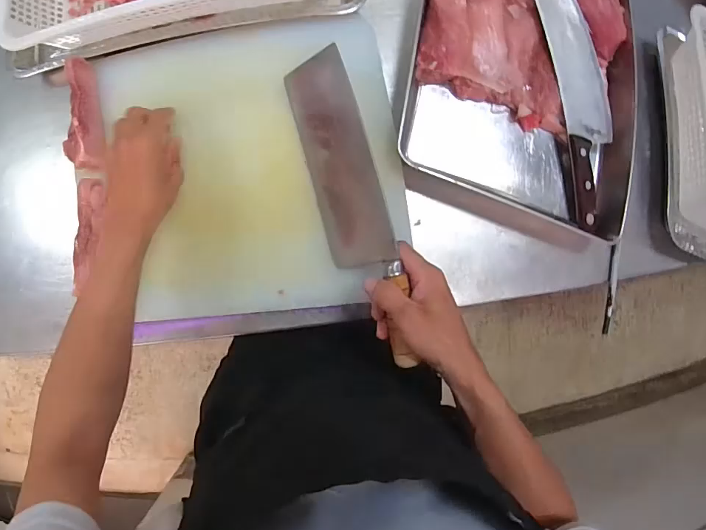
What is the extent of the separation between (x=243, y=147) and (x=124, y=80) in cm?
18.6

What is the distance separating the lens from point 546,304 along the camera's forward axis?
144.8 cm

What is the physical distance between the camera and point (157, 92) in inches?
19.09

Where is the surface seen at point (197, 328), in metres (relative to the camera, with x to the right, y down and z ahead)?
(-0.187, 0.077, 0.524)

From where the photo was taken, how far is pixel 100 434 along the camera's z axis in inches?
13.12

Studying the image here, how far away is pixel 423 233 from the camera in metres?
0.54

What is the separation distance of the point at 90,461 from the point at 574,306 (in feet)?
5.00

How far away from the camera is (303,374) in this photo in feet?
1.61

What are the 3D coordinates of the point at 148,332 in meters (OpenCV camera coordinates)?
(-0.254, 0.086, 0.522)

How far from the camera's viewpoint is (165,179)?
419mm

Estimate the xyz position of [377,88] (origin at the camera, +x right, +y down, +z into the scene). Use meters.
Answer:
(0.037, -0.200, 0.496)

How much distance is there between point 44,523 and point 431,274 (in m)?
0.38

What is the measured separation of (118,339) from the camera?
1.222 ft

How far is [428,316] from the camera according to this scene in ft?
1.34

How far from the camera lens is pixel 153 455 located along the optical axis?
1360 mm

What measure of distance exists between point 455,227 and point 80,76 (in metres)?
0.49

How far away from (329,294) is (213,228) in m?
0.15
